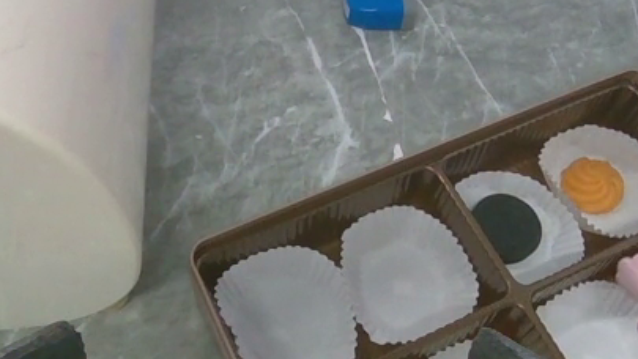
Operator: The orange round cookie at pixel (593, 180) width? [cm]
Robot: ~4.2 centimetres
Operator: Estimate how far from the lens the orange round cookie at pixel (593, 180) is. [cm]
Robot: ~45.2 centimetres
